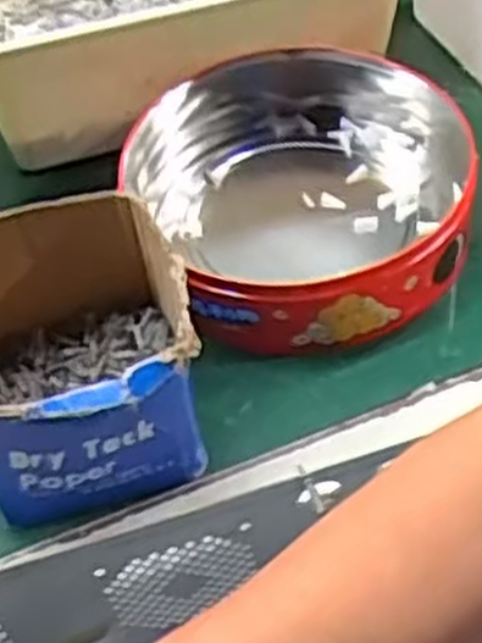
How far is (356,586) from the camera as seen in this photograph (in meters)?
0.300

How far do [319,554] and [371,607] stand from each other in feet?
0.081

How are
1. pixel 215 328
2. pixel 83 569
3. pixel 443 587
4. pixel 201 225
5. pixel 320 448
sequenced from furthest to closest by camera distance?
pixel 201 225, pixel 215 328, pixel 320 448, pixel 83 569, pixel 443 587

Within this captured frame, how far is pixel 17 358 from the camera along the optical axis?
638mm

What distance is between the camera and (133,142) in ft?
2.403

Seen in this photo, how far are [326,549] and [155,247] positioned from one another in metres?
0.289

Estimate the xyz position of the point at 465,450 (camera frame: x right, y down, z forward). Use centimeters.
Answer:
(7.2, 4.1, 30.2)

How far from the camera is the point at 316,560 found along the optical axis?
1.011 ft

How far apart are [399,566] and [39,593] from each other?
0.206m

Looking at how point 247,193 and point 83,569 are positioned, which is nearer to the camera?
point 83,569

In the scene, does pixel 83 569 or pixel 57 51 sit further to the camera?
pixel 57 51

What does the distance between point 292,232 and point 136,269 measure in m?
0.156

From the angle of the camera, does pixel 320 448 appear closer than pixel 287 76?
Yes

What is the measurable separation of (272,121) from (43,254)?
0.264 m

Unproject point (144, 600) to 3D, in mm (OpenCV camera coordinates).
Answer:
(-49, 140, 475)

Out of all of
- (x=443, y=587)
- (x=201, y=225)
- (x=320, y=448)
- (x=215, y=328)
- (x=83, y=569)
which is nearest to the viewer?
(x=443, y=587)

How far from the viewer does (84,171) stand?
2.631 ft

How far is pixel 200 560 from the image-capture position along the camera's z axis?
462 millimetres

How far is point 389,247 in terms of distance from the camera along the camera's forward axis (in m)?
0.732

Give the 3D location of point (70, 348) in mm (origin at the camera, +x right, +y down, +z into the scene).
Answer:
(-109, 19, 636)

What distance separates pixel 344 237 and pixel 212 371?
0.509 feet

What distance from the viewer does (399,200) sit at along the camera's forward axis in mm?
731

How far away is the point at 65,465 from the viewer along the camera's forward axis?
535 millimetres
